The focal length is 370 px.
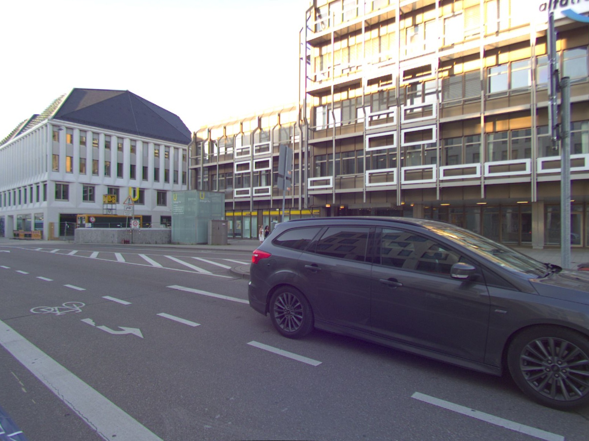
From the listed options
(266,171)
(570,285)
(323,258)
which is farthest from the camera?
(266,171)

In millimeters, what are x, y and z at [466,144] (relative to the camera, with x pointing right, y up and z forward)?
(10904, 4742, 23983)

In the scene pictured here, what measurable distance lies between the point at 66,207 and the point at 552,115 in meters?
45.7

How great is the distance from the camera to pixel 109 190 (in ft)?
158

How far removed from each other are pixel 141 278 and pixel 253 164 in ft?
91.4

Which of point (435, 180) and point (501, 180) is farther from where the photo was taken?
point (435, 180)

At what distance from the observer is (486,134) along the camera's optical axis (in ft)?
76.5

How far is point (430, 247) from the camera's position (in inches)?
181

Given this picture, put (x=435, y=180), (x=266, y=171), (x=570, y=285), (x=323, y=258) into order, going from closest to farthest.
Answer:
(x=570, y=285)
(x=323, y=258)
(x=435, y=180)
(x=266, y=171)

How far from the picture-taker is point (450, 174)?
24388mm

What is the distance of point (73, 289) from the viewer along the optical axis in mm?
7647

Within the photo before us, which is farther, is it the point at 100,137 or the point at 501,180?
the point at 100,137

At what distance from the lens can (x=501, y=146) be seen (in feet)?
89.1

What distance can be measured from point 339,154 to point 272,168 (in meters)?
7.94

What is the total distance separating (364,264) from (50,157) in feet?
151

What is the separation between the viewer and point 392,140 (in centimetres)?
2660

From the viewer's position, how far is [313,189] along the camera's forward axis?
2917 cm

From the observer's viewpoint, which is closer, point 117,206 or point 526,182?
point 526,182

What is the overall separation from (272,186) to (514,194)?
2577 centimetres

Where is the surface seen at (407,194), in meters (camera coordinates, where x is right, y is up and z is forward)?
(7.82, 1.73, 25.89)

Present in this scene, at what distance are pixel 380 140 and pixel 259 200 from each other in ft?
43.7

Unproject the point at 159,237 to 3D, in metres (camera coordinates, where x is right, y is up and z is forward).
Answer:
(-10.86, -1.38, 29.08)

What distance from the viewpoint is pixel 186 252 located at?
20382mm
